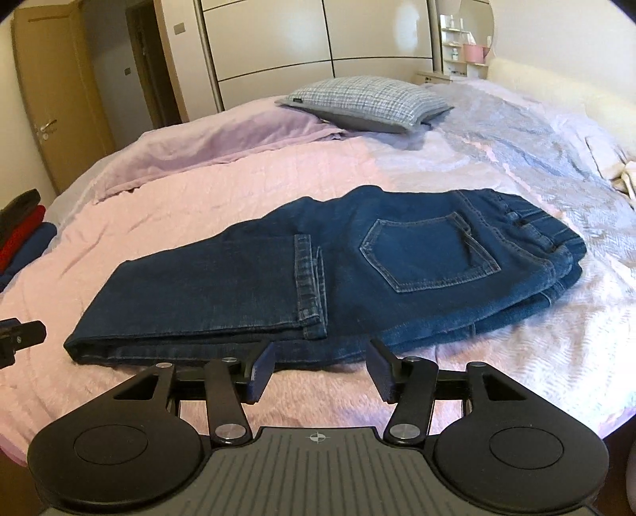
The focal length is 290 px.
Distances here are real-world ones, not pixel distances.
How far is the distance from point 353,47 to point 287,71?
0.530m

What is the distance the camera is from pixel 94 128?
1591 mm

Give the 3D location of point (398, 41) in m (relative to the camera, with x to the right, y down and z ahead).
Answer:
(0.656, -1.787, 1.659)

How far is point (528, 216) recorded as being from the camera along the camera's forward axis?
0.273 meters

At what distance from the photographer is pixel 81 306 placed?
1.067 ft

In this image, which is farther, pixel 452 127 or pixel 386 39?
pixel 386 39

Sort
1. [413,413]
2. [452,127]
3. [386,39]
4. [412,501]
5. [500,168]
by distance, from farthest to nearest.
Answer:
[386,39] > [452,127] > [500,168] > [413,413] > [412,501]

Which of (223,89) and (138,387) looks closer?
(138,387)

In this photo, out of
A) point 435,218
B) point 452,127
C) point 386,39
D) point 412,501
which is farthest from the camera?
point 386,39

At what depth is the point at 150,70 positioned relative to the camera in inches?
86.94

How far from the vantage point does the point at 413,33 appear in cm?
160.8

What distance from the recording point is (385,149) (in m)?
0.622

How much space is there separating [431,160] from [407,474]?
62.7cm

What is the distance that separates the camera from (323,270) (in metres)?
0.289

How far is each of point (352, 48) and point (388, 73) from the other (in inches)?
13.65

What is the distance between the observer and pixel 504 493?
0.032 m

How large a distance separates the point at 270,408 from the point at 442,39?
2.427 meters

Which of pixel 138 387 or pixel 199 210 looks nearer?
pixel 138 387

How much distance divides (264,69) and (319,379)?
2244 mm

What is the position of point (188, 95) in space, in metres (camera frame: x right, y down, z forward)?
(-0.909, -1.314, 1.733)

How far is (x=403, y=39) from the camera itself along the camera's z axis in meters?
1.647

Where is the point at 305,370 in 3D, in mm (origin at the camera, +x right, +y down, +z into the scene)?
(-6, 73, 219)

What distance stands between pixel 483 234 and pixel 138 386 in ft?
1.090
